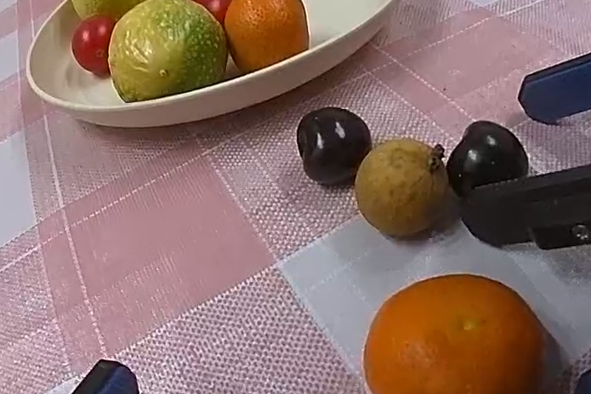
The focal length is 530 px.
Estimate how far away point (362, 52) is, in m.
0.22
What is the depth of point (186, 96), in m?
0.17
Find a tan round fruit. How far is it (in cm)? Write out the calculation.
Location: (400, 182)
Opposite edges: (401, 139), (401, 236)
Size in the image = 236 - 139 = 97 px
Actual size ≈ 2.8 cm
Depth = focal length × actual size / size in the image = 530 × 2.8 / 97 = 15.3 cm
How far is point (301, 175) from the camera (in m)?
0.18
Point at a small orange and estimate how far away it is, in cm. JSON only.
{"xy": [456, 347], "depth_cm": 10.1}
